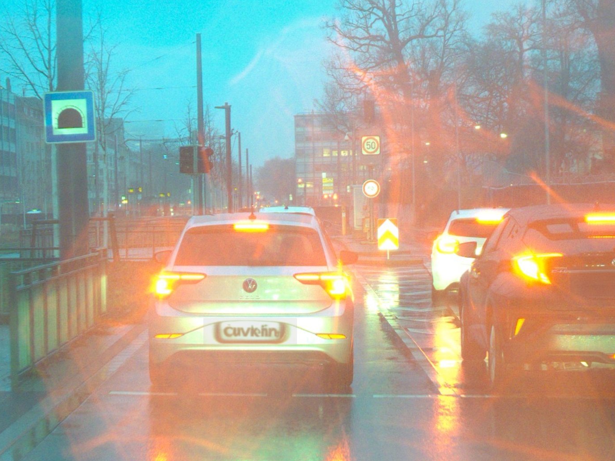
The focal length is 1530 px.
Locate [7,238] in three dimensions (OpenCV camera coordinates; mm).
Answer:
(-3489, 92, 17737)

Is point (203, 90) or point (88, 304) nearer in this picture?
point (88, 304)

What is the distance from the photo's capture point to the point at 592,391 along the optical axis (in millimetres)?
11276

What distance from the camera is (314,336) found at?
1199 centimetres

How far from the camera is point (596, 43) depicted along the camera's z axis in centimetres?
1124

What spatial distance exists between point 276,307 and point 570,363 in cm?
233

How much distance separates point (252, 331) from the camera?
1198 cm

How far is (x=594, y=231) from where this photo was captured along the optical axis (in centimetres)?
1135

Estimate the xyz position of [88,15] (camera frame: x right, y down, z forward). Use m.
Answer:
(-4.01, -3.90, 27.88)

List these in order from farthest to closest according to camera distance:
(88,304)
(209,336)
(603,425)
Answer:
(88,304) → (209,336) → (603,425)

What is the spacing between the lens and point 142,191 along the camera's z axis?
17975 millimetres

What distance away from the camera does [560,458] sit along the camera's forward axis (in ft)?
36.9

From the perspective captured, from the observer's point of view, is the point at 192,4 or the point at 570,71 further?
the point at 192,4

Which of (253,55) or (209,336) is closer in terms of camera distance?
(209,336)

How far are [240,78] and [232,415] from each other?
685 centimetres

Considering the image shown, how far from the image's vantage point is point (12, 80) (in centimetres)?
1767

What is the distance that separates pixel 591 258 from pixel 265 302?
2.55 m

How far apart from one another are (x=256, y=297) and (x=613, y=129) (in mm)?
3037

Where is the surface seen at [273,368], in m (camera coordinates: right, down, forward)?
(-0.27, 1.07, 11.99)

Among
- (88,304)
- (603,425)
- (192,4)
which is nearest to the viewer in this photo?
(603,425)

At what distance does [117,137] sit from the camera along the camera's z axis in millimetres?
17880

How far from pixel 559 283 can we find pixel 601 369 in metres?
0.76

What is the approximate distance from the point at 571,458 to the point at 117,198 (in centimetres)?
815
